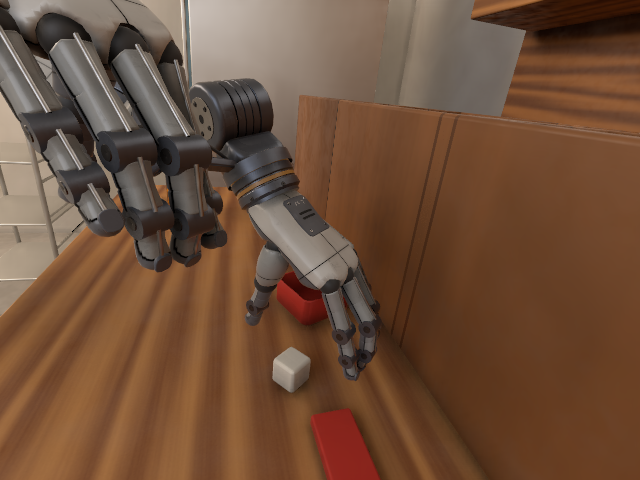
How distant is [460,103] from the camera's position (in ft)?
6.518

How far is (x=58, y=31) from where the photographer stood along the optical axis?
4.64 inches

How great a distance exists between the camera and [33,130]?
11.1 centimetres

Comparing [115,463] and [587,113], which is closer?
[115,463]

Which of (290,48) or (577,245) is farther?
(290,48)

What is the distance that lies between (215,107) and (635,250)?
29.2 centimetres

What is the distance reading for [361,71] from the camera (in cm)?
135.1

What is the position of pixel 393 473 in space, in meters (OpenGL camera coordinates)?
(0.062, -0.196, -0.281)

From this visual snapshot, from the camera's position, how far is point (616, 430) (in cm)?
18.9

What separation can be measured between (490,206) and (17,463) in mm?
424

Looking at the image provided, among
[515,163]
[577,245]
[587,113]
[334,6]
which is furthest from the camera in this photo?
[334,6]

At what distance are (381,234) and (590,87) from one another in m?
0.816

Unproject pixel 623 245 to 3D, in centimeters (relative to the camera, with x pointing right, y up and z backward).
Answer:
(16.7, -0.3, -18.4)

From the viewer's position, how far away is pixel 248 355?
38.9 centimetres

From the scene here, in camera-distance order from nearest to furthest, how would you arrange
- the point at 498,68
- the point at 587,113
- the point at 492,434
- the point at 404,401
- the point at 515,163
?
1. the point at 515,163
2. the point at 492,434
3. the point at 404,401
4. the point at 587,113
5. the point at 498,68

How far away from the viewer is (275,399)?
33.7 centimetres

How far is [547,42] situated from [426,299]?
1031 millimetres

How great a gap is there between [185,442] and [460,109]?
2.163 metres

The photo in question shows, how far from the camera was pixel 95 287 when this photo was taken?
0.481m

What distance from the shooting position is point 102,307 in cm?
44.1

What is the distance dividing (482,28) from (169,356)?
2.184 m

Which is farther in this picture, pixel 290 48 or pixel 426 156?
pixel 290 48

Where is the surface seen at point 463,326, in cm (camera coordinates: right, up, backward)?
(13.2, -8.0, -30.9)
